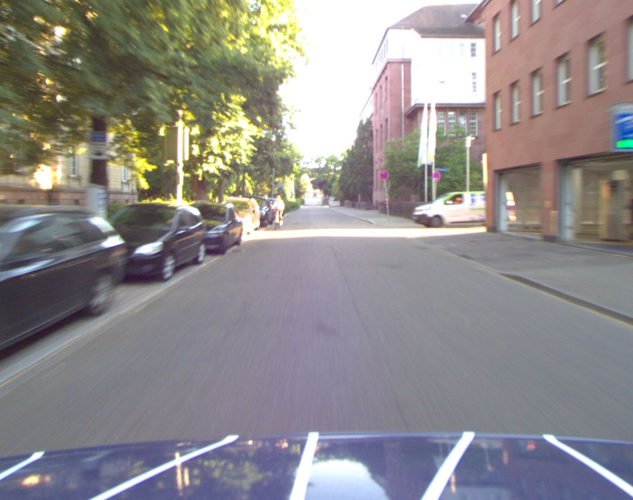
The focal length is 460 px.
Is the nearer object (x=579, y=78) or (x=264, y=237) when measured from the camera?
(x=579, y=78)

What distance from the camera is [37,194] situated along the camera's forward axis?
31.0m

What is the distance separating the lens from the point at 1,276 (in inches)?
163

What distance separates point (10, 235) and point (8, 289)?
0.67 metres

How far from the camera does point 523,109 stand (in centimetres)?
1513

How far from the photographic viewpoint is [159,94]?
11570mm

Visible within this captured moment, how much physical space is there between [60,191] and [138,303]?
1178 inches

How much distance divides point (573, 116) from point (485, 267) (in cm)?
523

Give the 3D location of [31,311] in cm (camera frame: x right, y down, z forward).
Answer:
(-283, 59, 463)

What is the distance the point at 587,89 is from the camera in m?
11.7

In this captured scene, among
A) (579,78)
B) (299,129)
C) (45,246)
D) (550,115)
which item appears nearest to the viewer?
(45,246)

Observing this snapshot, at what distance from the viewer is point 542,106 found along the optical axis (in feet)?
47.9

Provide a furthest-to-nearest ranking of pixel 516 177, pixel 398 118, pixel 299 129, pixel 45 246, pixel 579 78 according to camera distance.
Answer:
pixel 398 118 > pixel 299 129 > pixel 516 177 > pixel 579 78 > pixel 45 246

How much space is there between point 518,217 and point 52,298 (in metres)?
17.7

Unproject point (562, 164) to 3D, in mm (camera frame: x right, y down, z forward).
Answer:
(7258, -2568, 13412)

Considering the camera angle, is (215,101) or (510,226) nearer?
(215,101)

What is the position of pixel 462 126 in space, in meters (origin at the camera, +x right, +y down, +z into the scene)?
(12.77, -10.95, 39.27)

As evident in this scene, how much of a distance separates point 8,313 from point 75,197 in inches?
1377

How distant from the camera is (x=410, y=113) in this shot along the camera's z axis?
4110 centimetres

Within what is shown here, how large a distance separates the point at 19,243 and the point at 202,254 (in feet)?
22.1

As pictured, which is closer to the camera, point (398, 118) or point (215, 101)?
point (215, 101)

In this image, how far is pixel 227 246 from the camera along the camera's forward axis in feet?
44.3

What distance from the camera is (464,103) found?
38646 mm
